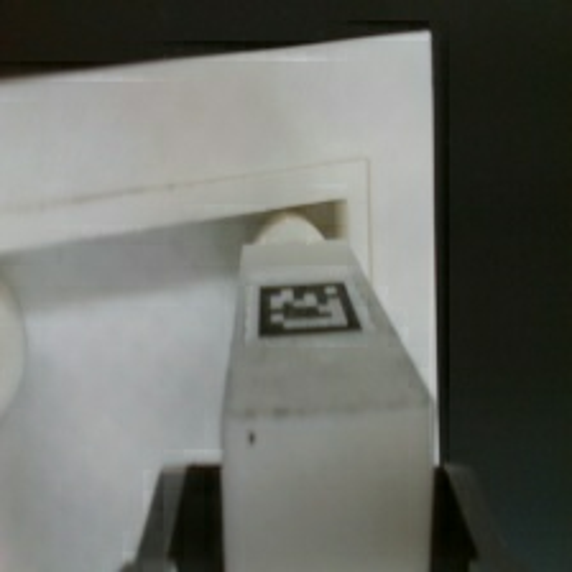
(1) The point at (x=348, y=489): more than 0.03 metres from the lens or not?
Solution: yes
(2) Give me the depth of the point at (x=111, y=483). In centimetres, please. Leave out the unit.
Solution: 16.0
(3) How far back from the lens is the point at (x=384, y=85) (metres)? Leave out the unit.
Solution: 0.126
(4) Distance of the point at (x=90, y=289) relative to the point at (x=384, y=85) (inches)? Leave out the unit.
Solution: 4.4
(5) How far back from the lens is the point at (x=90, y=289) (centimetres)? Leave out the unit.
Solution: 15.1
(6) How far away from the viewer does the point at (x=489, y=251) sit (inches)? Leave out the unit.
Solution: 6.4
